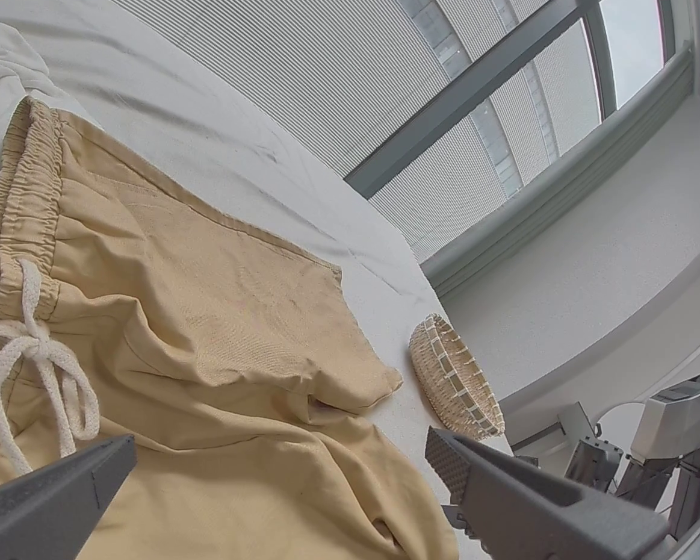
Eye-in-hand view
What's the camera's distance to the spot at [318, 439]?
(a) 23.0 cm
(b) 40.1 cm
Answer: (a)
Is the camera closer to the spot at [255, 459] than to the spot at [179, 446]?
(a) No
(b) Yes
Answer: (a)
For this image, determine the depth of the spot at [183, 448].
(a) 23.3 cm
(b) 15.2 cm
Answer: (b)
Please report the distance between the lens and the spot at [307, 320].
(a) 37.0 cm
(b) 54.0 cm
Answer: (a)
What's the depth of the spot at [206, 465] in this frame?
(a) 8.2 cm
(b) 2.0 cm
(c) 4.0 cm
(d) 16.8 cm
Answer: (d)
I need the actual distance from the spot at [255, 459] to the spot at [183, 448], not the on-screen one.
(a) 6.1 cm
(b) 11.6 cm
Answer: (a)
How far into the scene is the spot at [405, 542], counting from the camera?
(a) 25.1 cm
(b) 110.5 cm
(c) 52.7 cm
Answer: (a)
